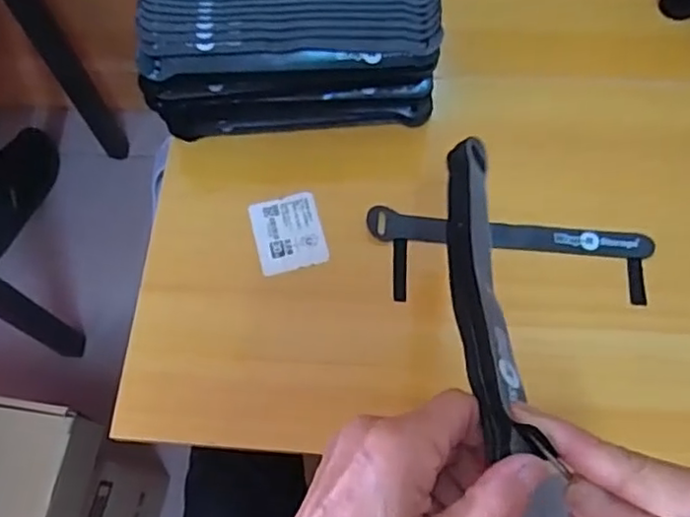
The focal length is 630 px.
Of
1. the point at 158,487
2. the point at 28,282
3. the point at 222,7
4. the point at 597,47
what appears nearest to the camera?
the point at 222,7

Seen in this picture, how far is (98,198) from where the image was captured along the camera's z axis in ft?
3.415

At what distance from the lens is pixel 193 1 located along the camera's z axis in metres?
0.429

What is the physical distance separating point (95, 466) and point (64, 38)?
59.4 cm

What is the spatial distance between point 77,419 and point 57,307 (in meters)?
0.457

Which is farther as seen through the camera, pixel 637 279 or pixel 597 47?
pixel 597 47

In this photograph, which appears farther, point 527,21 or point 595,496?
point 527,21

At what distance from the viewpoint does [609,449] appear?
0.231m

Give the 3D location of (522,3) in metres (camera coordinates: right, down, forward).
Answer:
(0.195, -0.281, 0.710)

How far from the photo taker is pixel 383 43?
0.432 meters

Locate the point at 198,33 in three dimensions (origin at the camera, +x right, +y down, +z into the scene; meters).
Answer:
(-0.098, -0.151, 0.424)

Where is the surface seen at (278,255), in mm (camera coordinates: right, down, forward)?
(-48, -2, 456)

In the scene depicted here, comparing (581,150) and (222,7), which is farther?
(581,150)

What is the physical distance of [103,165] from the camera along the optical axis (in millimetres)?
1054

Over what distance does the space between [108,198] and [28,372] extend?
12.01 inches

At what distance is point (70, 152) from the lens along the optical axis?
1.088 metres

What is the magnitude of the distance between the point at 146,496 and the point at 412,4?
0.668 m

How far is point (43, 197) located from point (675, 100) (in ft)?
3.118

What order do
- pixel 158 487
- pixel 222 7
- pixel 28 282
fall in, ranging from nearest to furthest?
pixel 222 7 < pixel 158 487 < pixel 28 282

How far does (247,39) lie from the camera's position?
42.9 cm

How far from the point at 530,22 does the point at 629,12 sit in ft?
0.325

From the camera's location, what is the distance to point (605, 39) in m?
0.682

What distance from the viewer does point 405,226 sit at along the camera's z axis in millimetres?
462
